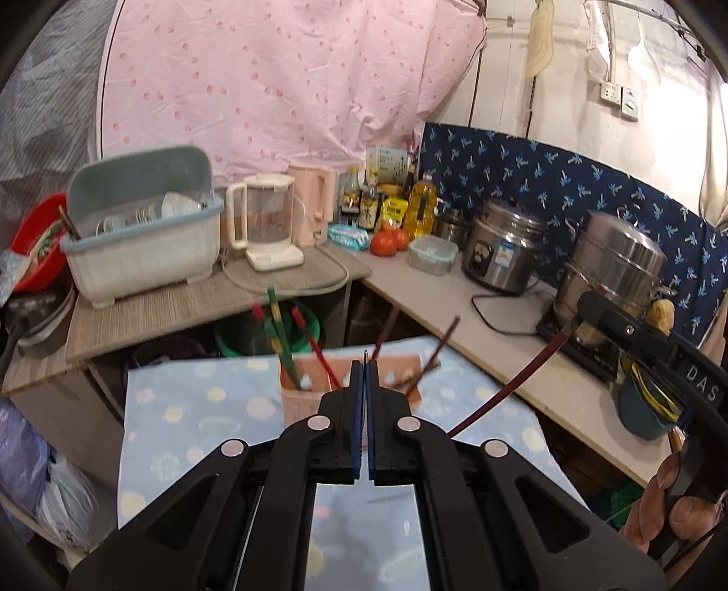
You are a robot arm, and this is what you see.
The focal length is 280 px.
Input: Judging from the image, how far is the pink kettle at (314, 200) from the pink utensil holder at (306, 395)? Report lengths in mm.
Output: approximately 618 millimeters
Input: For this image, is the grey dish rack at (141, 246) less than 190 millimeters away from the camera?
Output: no
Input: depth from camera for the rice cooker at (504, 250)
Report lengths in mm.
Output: approximately 751 millimeters
